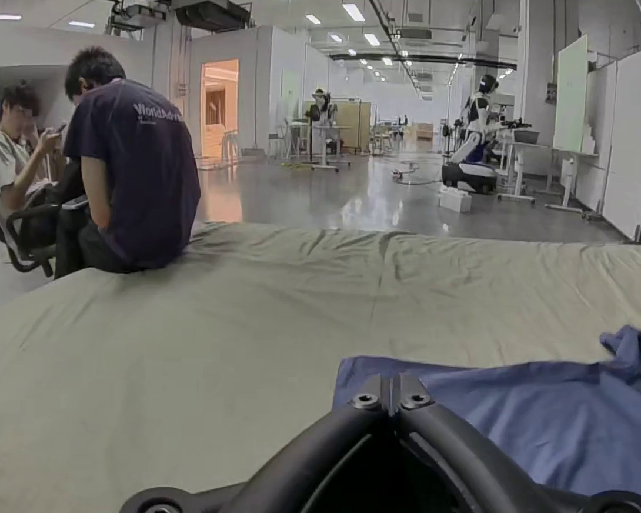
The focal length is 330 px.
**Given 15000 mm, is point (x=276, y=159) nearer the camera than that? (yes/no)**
yes

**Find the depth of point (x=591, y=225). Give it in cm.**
258.5 cm

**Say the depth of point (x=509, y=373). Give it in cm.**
40.8 cm

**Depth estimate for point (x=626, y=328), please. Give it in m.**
0.420 m

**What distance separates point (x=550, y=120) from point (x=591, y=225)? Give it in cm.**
289.1 cm

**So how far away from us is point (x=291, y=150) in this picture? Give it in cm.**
666.7 cm

